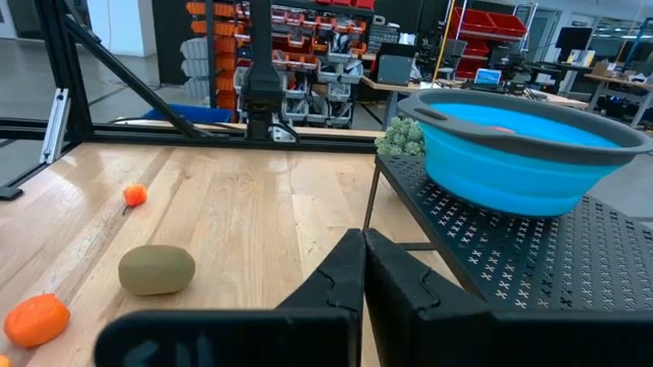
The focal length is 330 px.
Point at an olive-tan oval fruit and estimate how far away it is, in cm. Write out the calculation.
Pixel: (155, 266)
Edge pixels: (157, 246), (157, 294)
Size in pixels = 294 - 246 = 48 px
Real size ≈ 4.8 cm
Depth = focal length · real size / size in pixels = 330 · 4.8 / 48 = 33.0 cm
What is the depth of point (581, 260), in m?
0.241
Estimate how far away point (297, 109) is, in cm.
238.6
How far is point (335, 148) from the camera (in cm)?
77.9
